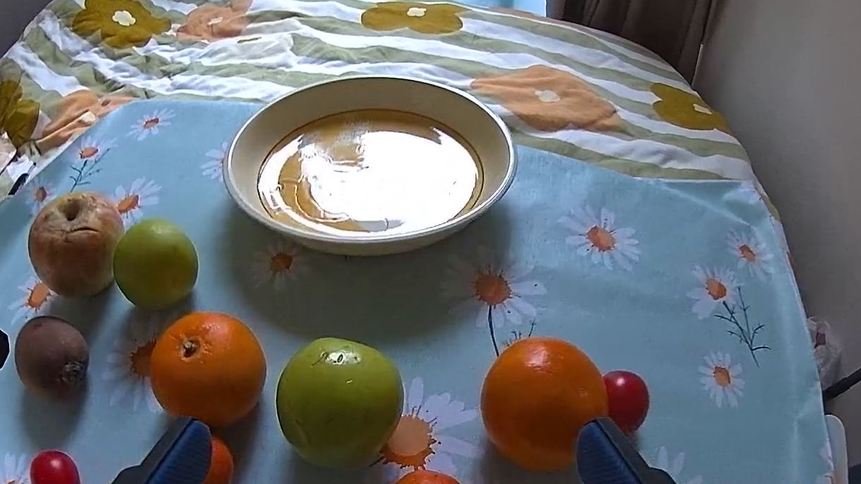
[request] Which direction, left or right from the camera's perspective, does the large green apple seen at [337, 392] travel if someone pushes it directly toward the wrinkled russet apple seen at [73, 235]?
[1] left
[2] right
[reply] [1]
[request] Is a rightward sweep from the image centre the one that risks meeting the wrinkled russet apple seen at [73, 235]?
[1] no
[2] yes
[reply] [1]
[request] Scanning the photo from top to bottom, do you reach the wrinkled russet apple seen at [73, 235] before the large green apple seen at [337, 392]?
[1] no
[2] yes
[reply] [2]
